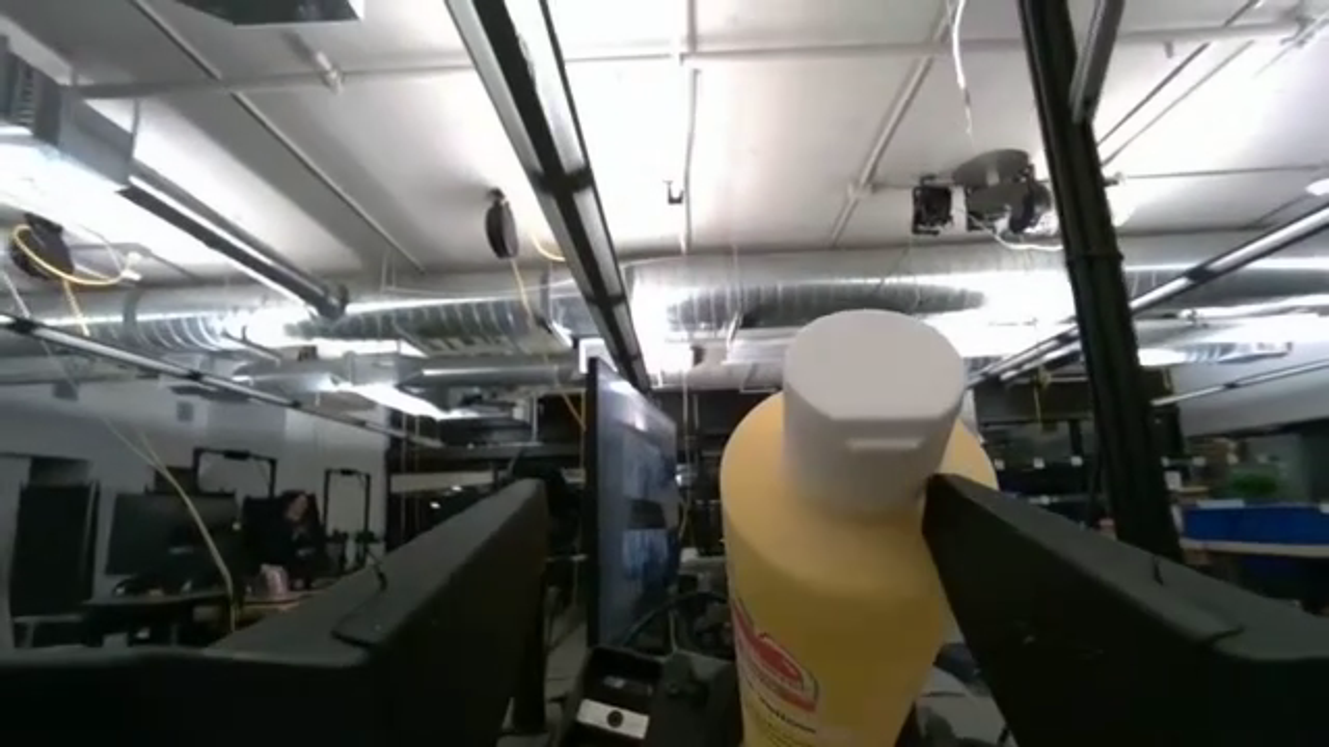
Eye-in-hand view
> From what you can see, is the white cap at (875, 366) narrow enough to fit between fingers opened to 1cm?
Nope
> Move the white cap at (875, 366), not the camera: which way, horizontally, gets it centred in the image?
Left
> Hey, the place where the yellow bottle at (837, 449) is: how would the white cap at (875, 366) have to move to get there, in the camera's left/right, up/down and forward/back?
0.6cm to the left, 1.2cm down, 0.2cm back
